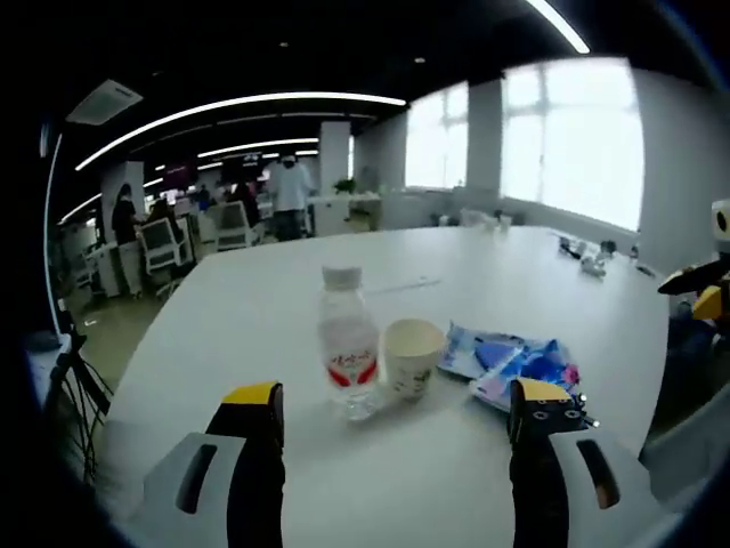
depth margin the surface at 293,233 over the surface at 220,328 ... 2.3 meters
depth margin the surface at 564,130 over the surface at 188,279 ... 1.0 meters
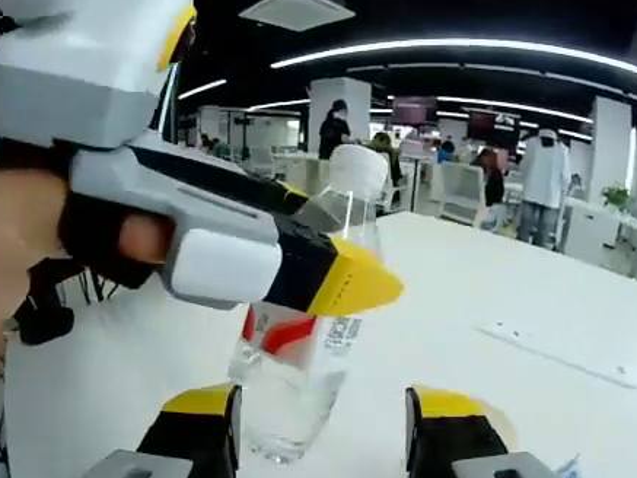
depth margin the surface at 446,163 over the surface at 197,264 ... 2.5 meters
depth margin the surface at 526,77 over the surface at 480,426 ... 3.8 meters
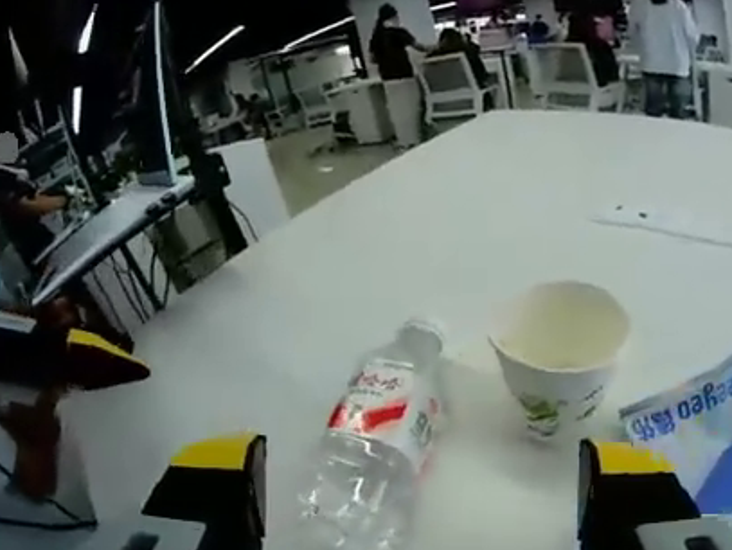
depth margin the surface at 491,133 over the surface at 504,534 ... 0.6 meters
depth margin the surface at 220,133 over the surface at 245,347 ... 4.8 meters
